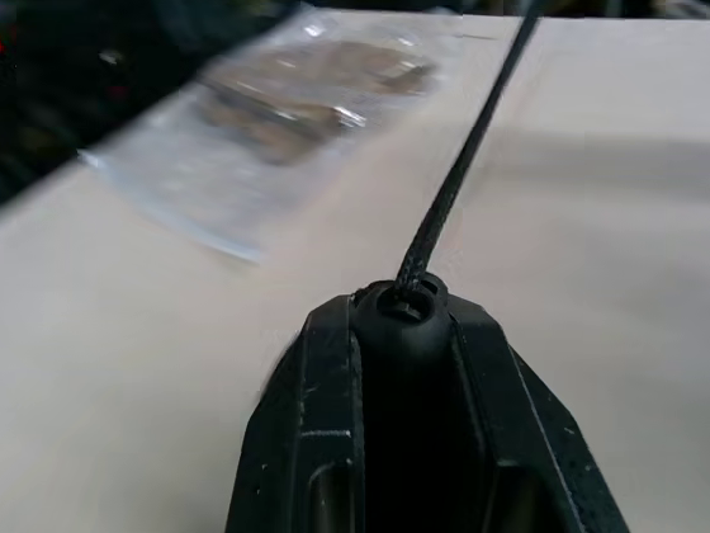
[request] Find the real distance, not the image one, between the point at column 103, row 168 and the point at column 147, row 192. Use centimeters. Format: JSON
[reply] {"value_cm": 7.4}
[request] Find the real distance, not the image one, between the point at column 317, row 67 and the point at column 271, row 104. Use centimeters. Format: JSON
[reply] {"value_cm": 6.6}
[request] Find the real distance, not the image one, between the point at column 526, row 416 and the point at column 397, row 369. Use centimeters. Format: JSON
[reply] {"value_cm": 1.8}
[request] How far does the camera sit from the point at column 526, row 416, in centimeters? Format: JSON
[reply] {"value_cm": 6.2}
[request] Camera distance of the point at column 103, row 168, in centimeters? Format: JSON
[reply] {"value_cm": 45.2}
